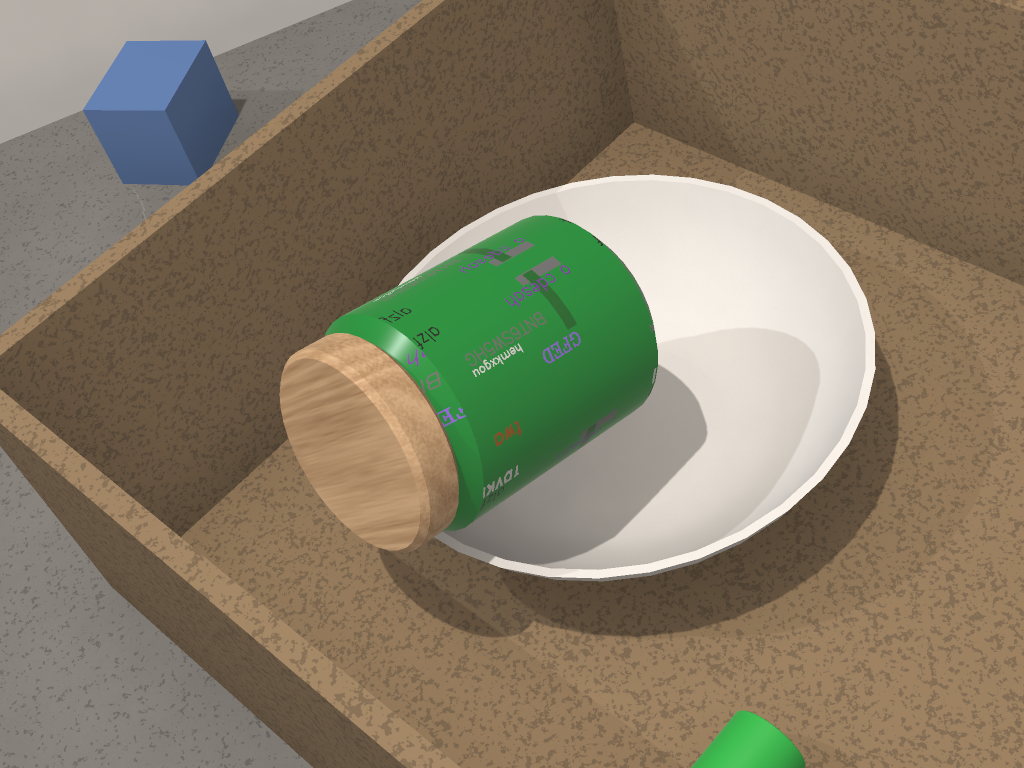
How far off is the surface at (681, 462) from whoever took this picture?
Roughly 48.2 centimeters.
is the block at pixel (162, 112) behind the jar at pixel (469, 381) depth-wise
Yep.
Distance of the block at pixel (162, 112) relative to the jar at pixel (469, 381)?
It's about 28.8 centimeters.
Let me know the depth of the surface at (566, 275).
About 42.1 centimeters from the camera.
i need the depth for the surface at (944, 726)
It's roughly 40.8 centimeters from the lens.
